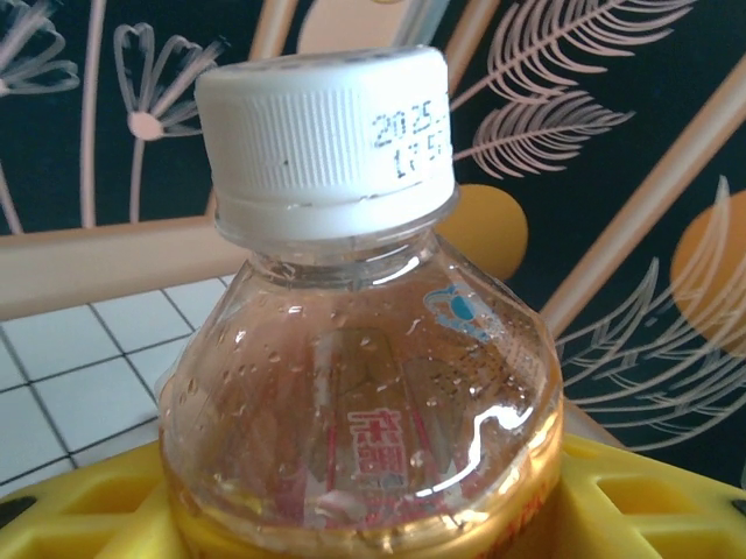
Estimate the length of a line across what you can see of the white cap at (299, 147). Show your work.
Physical size: about 4.0 cm
Opposite edges: (208, 155), (449, 136)
Size in the image = sqrt((449 - 208)^2 + (155 - 136)^2) = 242 px
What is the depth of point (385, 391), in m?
0.067
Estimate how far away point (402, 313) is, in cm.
7.4
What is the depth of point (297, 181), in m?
0.068
